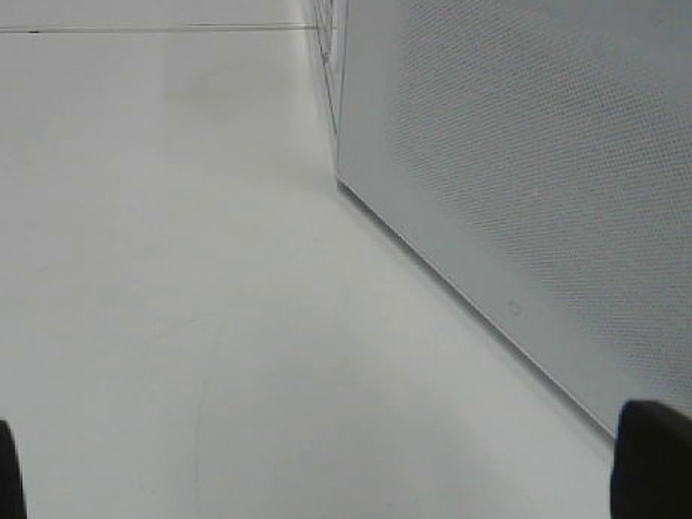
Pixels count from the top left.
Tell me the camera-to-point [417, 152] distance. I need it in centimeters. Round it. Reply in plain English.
45 centimeters or so.
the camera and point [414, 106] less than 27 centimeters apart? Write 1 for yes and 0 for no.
0
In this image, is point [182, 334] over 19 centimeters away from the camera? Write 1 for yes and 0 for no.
1
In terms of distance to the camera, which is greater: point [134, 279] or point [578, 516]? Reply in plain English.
Point [134, 279] is the more distant one.
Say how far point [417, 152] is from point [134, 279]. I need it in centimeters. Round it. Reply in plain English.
approx 20 centimeters
